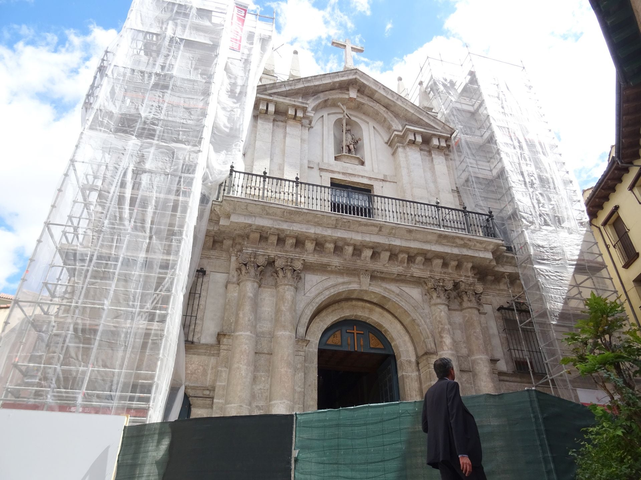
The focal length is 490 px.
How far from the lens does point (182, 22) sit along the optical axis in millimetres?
13305

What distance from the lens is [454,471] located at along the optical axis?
166 inches

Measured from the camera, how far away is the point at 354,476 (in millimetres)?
5324

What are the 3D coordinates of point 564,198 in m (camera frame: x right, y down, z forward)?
(7.16, -1.22, 14.41)

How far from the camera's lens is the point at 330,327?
11.5 m

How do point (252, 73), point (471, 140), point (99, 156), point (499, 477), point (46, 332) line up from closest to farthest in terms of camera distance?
point (499, 477), point (46, 332), point (99, 156), point (252, 73), point (471, 140)

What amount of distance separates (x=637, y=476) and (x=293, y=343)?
6342mm

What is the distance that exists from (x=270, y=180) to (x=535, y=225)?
719cm

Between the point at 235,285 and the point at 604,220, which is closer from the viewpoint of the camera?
the point at 235,285

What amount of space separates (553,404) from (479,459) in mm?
1745

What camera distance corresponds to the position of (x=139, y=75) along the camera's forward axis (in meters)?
11.5

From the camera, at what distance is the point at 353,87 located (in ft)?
53.3

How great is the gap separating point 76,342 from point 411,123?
12214 mm

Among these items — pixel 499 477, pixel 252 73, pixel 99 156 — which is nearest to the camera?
pixel 499 477

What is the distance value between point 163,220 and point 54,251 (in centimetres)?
193

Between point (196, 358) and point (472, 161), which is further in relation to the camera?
point (472, 161)

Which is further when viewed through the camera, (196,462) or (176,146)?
(176,146)

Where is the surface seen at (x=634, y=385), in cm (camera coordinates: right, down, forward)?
(455, 211, 711)

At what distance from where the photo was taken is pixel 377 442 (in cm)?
550

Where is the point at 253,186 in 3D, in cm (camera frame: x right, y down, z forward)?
(-161, -129, 1182)

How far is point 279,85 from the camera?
48.8 ft

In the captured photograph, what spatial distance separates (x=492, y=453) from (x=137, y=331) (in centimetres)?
550

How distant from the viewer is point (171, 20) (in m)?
13.1
